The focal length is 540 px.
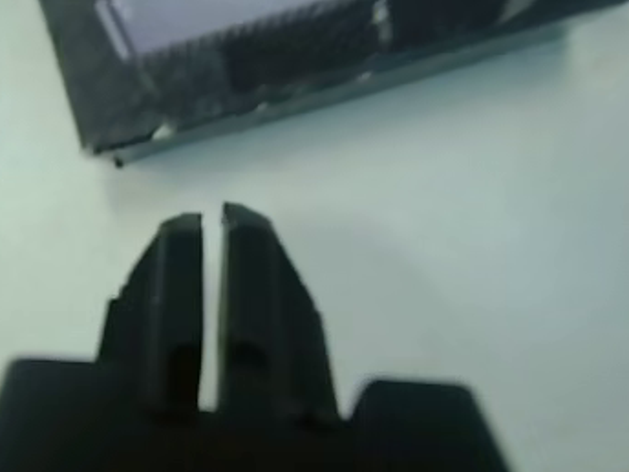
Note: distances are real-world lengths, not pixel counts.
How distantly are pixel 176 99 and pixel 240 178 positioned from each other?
0.037 m

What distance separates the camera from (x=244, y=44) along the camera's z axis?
0.119 metres

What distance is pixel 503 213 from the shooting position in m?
0.159

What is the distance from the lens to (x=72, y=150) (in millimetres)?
146

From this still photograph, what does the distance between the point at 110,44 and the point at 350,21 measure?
52 mm

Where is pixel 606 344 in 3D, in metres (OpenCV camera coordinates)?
(0.079, 0.030, 0.164)

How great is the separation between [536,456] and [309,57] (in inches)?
5.05

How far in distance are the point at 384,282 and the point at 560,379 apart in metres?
0.056

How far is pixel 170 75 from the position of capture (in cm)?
11.8

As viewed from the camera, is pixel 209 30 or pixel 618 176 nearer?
pixel 209 30

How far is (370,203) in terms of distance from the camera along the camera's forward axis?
0.155 meters

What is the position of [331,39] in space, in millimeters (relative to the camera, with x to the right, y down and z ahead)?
(3, -42, 121)

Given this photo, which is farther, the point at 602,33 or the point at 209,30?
the point at 602,33

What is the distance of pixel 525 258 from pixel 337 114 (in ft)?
0.212

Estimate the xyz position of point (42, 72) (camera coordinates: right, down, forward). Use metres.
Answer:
(-0.075, -0.046, 0.143)

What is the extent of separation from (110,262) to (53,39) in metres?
0.063

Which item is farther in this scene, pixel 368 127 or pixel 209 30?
pixel 368 127

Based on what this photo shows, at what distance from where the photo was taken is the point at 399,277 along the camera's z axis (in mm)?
157

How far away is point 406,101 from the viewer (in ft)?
0.501

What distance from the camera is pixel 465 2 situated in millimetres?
124

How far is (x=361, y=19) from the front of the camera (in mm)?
121
